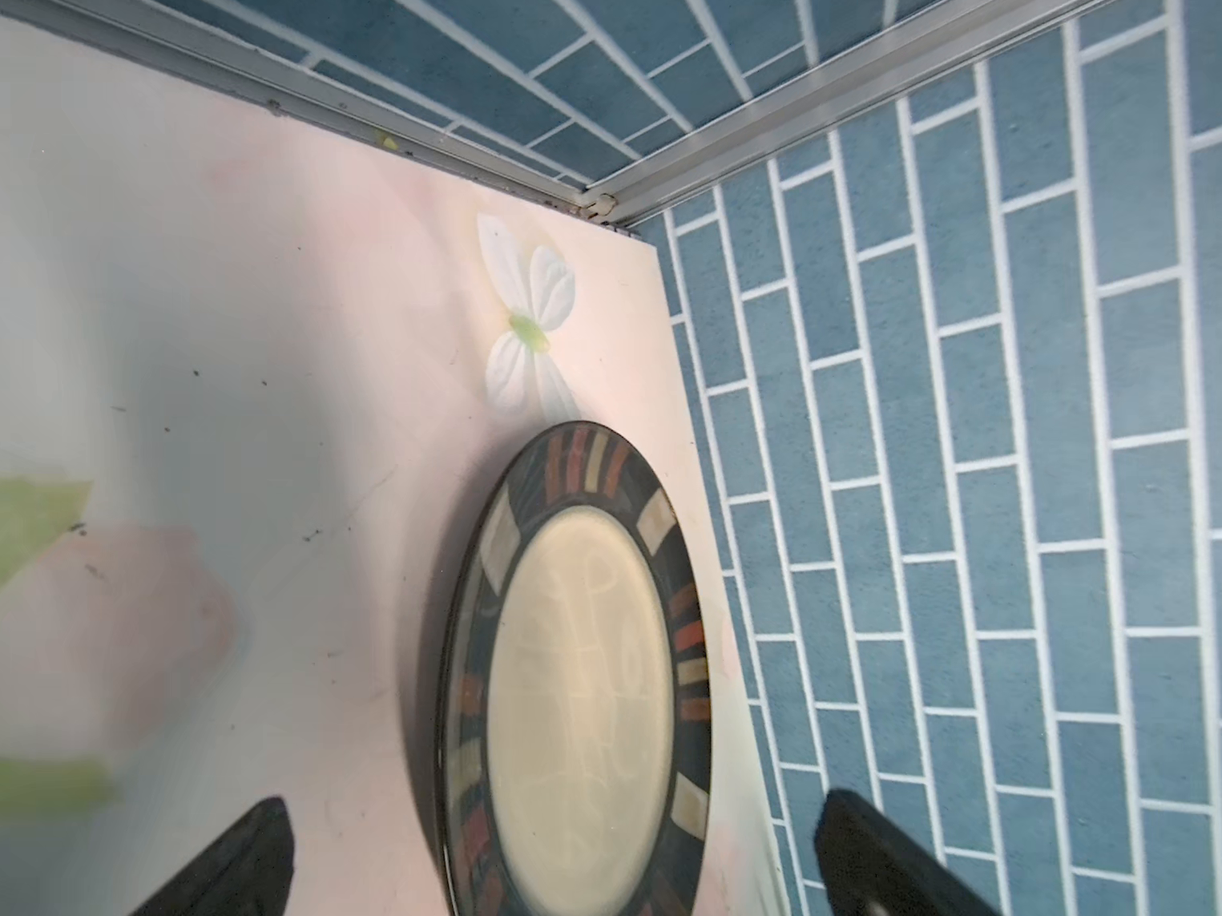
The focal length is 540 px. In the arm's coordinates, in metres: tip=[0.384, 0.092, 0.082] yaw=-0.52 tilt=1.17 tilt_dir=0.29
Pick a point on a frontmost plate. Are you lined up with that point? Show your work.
Frontmost plate: pixel (609, 663)
Spot straight below the gripper: (288, 776)
Error right in the picture ≈ 0.157 m
Error up in the picture ≈ 0.023 m
Picture right, in the arm's axes = (cos(yaw), sin(yaw)) = (cos(-0.52), sin(-0.52)) = (0.868, -0.497)
Picture up, in the arm's axes = (-sin(yaw), cos(yaw)) = (0.497, 0.868)
Move = error right · picture right + error up · picture up = 0.157 · (0.868, -0.497) + 0.023 · (0.497, 0.868) = (0.148, -0.058) m
Target = tip + move = (0.384, 0.092) + (0.148, -0.058) = (0.532, 0.034) m
Distance to move = √(0.148² + (-0.058)²) = 0.159 m
Lined up (within 0.02 m)? 0.159 ≥ 0.02, so no
